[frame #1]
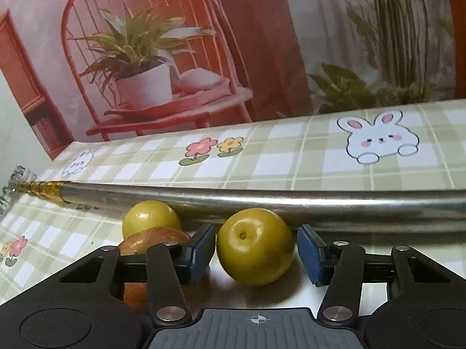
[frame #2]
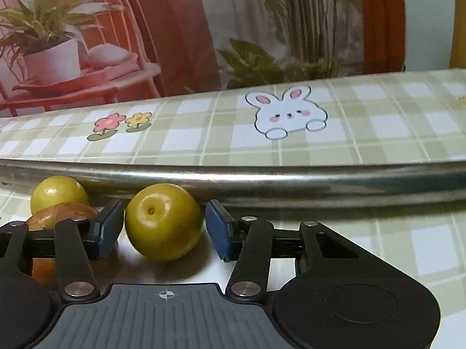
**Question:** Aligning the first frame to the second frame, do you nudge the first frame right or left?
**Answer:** Left.

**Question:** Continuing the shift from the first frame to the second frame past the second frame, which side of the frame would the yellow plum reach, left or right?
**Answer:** Left.

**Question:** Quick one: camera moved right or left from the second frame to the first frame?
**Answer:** Left.

